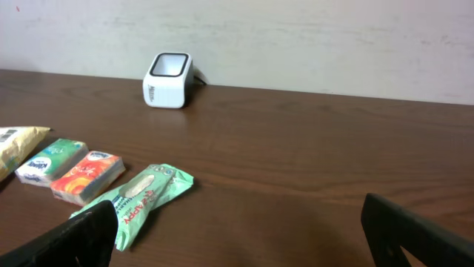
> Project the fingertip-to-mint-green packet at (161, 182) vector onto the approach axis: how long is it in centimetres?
16.8
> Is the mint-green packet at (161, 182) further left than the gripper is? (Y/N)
Y.
